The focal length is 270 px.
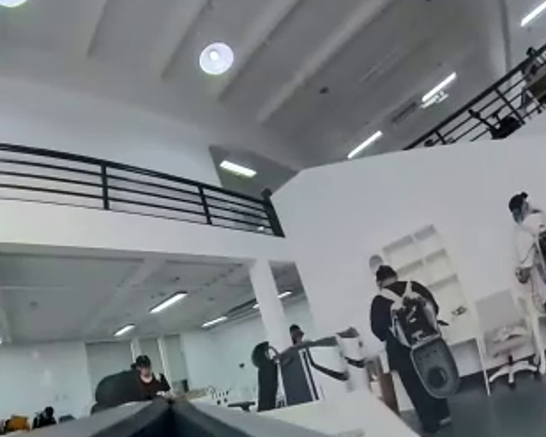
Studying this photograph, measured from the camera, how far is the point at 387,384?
2.89m

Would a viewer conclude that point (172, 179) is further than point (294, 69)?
No

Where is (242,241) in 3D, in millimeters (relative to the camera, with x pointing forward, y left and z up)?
(3821, 414, -321)

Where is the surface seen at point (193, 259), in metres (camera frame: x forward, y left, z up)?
(3.119, 0.946, -0.486)

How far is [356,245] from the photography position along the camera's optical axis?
3.95m

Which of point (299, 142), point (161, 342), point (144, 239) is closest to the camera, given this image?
point (144, 239)

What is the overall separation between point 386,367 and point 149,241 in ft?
9.73

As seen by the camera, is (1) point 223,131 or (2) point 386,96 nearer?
(1) point 223,131

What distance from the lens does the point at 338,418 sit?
13.61 inches

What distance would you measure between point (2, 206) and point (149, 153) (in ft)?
7.63

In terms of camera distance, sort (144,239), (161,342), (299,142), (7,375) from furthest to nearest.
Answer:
(299,142), (161,342), (7,375), (144,239)

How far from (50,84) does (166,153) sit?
6.858 ft

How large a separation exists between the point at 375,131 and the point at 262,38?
4488 millimetres

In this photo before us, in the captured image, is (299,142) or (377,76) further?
(299,142)

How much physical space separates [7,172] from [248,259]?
319.7 cm

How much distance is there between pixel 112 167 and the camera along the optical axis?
114.82 inches

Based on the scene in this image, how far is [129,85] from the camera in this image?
13.244ft

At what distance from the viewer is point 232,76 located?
5.47 m

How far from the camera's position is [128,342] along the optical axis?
5.62m

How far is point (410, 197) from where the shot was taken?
360.4cm

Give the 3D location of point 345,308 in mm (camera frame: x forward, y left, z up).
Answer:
(3855, -1087, -1244)

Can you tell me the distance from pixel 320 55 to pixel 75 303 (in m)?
6.93

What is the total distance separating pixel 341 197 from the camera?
13.828 feet
